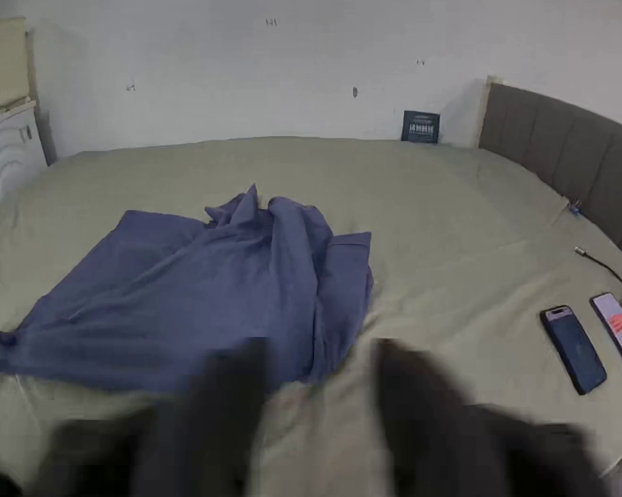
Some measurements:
> closest to cam between the surface at [141, 114] and the surface at [327, 395]?
The surface at [327, 395], by the look of it.
> What's the z-distance of the surface at [316, 59] from the camera?
0.854 m.
> How far do you reckon the surface at [141, 114] is from the surface at [561, 240]?
1.517 m
> the surface at [335, 134] vs the surface at [450, 225], which is further away
The more distant is the surface at [335, 134].
> depth from camera for the surface at [172, 12]
Depth: 0.684 m.
